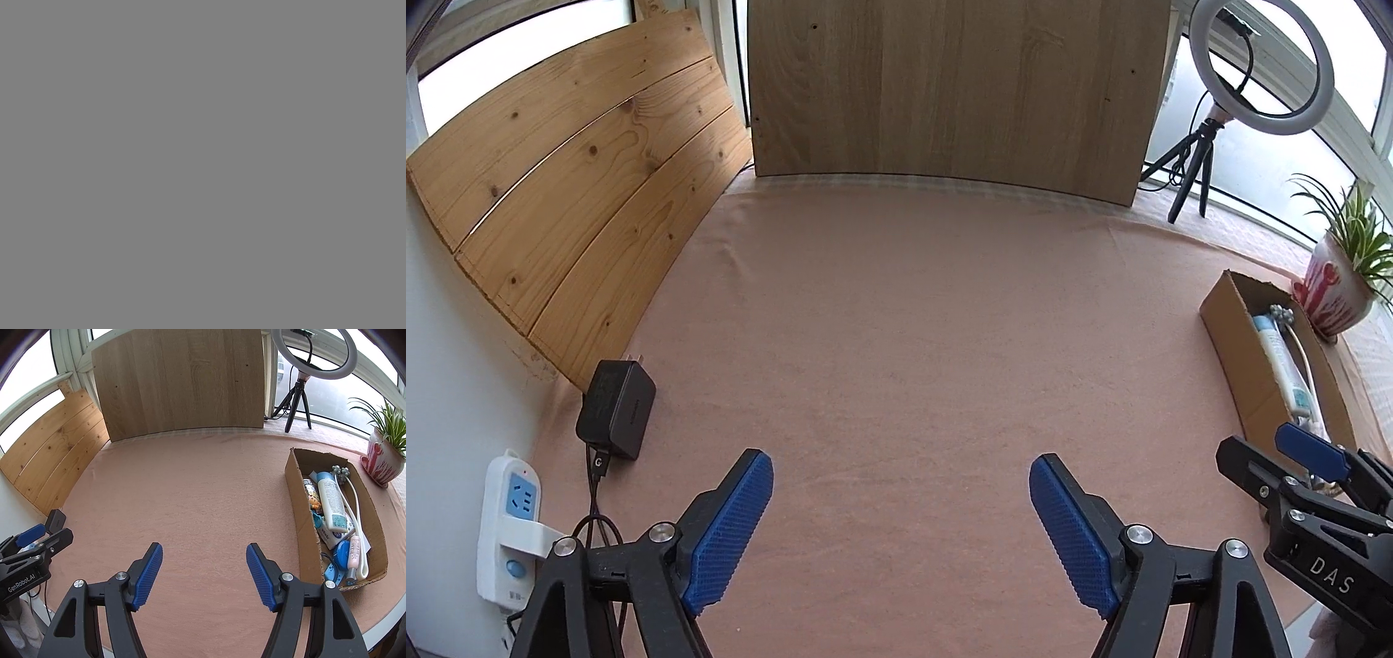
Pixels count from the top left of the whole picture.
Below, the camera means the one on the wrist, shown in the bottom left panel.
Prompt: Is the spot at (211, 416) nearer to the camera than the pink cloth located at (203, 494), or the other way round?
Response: Looks like the pink cloth located at (203, 494).

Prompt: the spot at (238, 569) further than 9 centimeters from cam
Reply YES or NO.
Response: YES

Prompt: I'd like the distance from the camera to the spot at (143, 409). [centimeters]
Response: 40.7 centimeters.

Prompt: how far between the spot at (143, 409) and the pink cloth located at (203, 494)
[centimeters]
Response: Somewhere around 36.1 centimeters.

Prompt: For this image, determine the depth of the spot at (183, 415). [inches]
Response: It's about 16.6 inches away.

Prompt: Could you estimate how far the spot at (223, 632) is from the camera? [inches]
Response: Somewhere near 6.0 inches.

